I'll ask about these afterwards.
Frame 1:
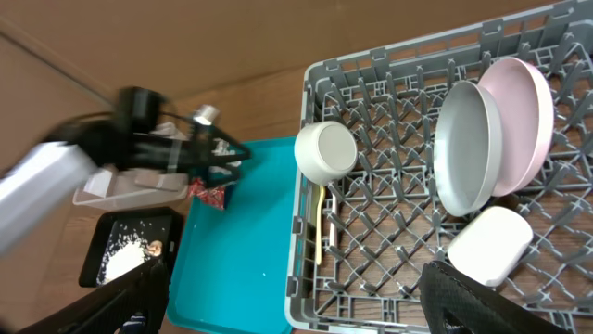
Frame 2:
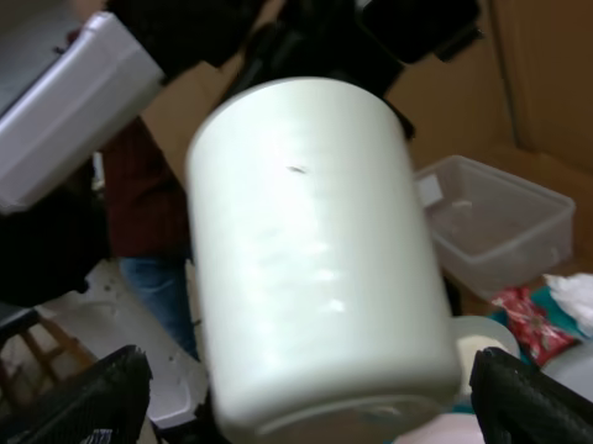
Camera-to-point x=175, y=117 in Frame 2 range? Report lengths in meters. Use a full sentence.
The camera sees point x=175, y=117 in Frame 2 at a depth of 0.833 m.

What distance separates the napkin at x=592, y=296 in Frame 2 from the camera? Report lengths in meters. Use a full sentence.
From the lens, the napkin at x=592, y=296 in Frame 2 is about 0.488 m away.

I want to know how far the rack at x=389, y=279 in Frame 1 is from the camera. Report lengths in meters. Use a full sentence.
The estimated depth of the rack at x=389, y=279 in Frame 1 from the camera is 0.484 m.

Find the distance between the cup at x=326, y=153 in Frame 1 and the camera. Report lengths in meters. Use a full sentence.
The camera is separated from the cup at x=326, y=153 in Frame 1 by 0.507 m.

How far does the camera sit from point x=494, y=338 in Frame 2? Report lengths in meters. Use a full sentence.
The z-distance from the camera to point x=494, y=338 in Frame 2 is 0.517 m.

